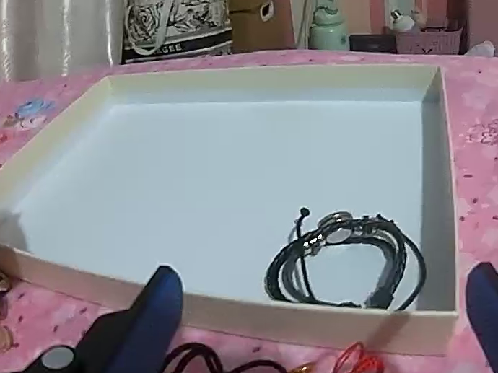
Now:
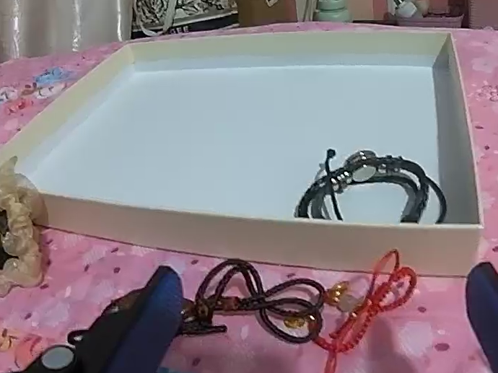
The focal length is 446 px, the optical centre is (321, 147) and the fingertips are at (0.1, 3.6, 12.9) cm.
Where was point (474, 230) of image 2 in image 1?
[449, 317]
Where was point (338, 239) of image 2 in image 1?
[304, 320]
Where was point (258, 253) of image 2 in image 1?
[224, 325]
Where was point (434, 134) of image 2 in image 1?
[419, 181]
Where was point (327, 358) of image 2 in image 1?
out of view
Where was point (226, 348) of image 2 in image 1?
out of view
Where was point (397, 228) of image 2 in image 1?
[364, 313]
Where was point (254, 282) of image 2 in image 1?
[215, 364]
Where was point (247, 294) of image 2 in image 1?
out of view
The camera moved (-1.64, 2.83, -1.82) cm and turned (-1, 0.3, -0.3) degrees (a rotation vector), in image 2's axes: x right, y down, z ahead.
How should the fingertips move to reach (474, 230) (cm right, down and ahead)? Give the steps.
In image 1: (449, 317)
Lens distortion: too large to triangulate
Depth by eye: about 17.9 cm
Right of the camera: about 6.5 cm
Down from the camera: about 3.5 cm
Offset = (right, down, depth) - fingertips = (6.5, 3.5, 17.9) - (0.1, 3.6, 12.9) = (6.4, -0.1, 5.0) cm
Would closing now pinch that exact spot? no
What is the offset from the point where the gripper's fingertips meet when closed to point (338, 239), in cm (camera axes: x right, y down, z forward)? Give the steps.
In image 1: (304, 320)
Lens distortion: too large to triangulate
Depth by eye: about 19.6 cm
Right of the camera = (x - centre x) * depth / focal length = (338 - 321) * 19.6 / 446 = 0.7 cm
Down from the camera = (y - centre y) * depth / focal length = (239 - 147) * 19.6 / 446 = 4.0 cm
Offset = (right, down, depth) - fingertips = (0.7, 4.0, 19.6) - (0.1, 3.6, 12.9) = (0.6, 0.4, 6.7) cm
Would closing now pinch that exact spot? no
